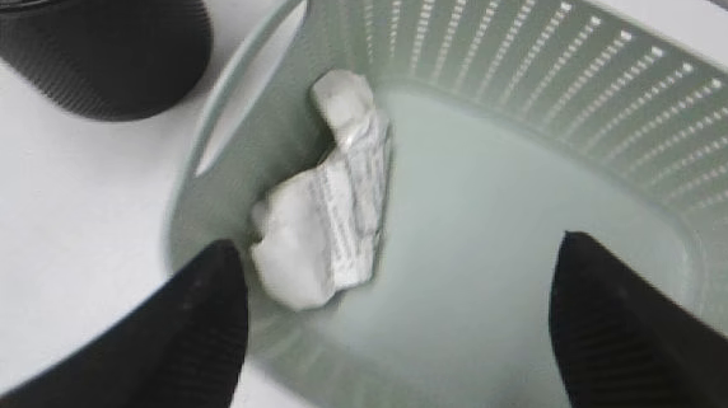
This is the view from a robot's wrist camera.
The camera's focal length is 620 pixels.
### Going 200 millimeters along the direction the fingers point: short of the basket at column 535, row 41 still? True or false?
false

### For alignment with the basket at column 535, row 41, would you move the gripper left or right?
For the basket at column 535, row 41, it's right.

